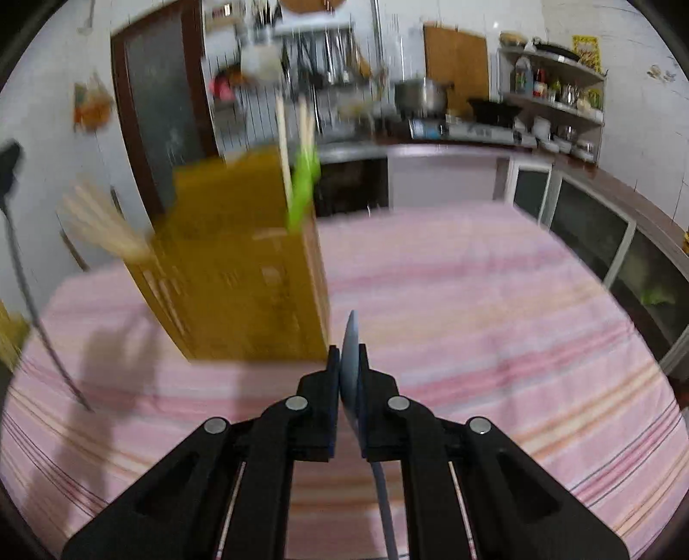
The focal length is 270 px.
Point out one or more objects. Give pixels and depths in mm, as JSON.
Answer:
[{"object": "green utensil", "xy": [303, 185], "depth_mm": 179}, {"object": "pink striped cloth", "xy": [474, 302], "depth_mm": 252}, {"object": "yellow holder", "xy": [240, 267], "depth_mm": 160}, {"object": "pale blue spoon", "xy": [351, 362], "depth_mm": 103}]

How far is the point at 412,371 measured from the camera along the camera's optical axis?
0.203m

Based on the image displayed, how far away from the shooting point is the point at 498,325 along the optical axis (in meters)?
0.224

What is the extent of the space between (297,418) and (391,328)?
178 millimetres

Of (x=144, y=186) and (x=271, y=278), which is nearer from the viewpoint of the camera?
(x=271, y=278)

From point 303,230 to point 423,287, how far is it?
0.554 feet

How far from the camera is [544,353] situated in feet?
0.613

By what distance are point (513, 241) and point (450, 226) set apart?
99 mm

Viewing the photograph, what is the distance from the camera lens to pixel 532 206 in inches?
42.90

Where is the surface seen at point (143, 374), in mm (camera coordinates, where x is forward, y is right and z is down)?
(209, -216, 98)

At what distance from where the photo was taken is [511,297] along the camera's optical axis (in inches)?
9.75

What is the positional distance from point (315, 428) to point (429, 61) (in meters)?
1.663

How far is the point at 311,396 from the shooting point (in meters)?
0.083

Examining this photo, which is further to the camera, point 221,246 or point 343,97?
point 343,97

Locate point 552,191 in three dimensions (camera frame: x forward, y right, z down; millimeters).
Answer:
(991, 1058, -470)

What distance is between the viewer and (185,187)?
0.633 ft

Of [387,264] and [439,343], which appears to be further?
[387,264]

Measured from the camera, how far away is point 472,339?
0.218 meters
